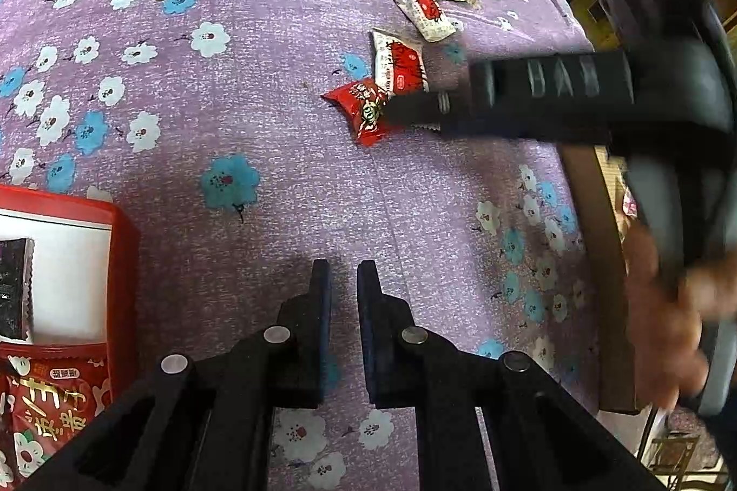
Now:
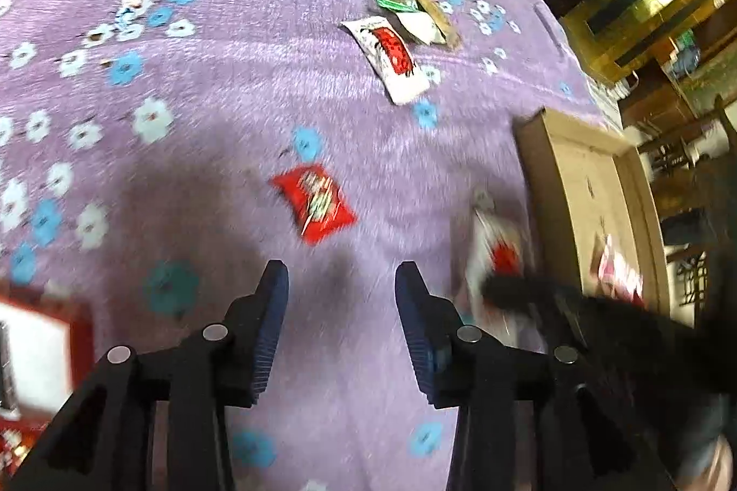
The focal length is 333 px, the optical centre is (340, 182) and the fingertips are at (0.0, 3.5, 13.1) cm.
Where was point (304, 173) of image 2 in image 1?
[356, 84]
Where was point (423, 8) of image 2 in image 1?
out of view
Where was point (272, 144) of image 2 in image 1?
[324, 64]
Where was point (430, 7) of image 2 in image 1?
out of view
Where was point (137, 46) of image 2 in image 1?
out of view
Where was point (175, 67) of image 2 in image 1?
[228, 0]
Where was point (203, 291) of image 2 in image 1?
[264, 186]
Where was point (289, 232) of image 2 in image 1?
[346, 134]
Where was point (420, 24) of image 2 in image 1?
out of view
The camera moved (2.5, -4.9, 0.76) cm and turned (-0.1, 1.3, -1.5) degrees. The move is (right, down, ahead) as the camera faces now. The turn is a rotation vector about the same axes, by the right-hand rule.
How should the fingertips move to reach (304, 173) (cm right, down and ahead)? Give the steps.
Same point in image 1: (356, 84)
Lens distortion: small
Without the rotation = (356, 84) rotated by (0.1, -1.3, 1.5) degrees = (351, 84)
Shift in y = 84 − 173 = -89 px
Pixels from centre = 84 − 182 = -98 px
Depth = (focal length × move down − pixels from centre × move ahead) / shift = (333 × (-4.9) − (-98) × 0.76) / (-89) = (-1631.7 − (-74.48)) / (-89) = -1557.22 / (-89) = 17.5 cm
Right of the camera = (x − centre x) × depth / focal length = (304 − 340) × 17.5 / 333 = -1.9 cm
Down from the camera = (y − centre y) × depth / focal length = (173 − 182) × 17.5 / 333 = -0.5 cm
From the fingertips = (right, down, depth) − fingertips = (-1.9, -0.5, 17.5) − (0.0, 3.5, 13.1) = (-1.9, -4.0, 4.4) cm
Would closing now pinch that exact spot? no
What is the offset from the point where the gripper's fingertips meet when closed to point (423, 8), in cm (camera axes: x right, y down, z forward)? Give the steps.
Same point in image 1: out of view, so can't triangulate
Depth ≈ 24.8 cm
Right of the camera ≈ 7.0 cm
Down from the camera ≈ -14.7 cm
From the fingertips = (right, down, depth) − fingertips = (7.0, -14.7, 24.8) − (0.0, 3.5, 13.1) = (7.0, -18.2, 11.7) cm
Would closing now pinch that exact spot? no
